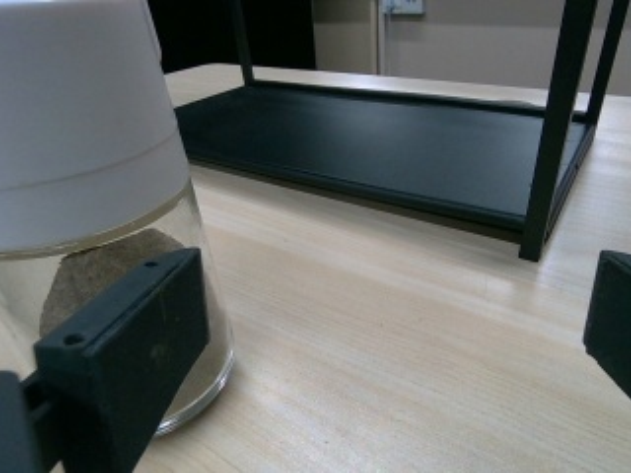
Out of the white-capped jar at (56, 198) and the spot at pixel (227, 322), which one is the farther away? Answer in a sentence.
Between the white-capped jar at (56, 198) and the spot at pixel (227, 322), the one lying at greater depth is the spot at pixel (227, 322).
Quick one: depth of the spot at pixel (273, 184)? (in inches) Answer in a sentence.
Seen from the camera, the spot at pixel (273, 184) lies at a depth of 12.8 in.
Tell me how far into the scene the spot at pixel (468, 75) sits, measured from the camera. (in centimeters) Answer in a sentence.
The camera is separated from the spot at pixel (468, 75) by 142.6 cm.
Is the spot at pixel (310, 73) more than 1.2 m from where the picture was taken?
no
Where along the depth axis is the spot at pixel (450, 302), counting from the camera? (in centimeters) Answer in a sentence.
The camera is separated from the spot at pixel (450, 302) by 19.8 cm.
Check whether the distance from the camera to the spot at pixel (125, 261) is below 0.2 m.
yes
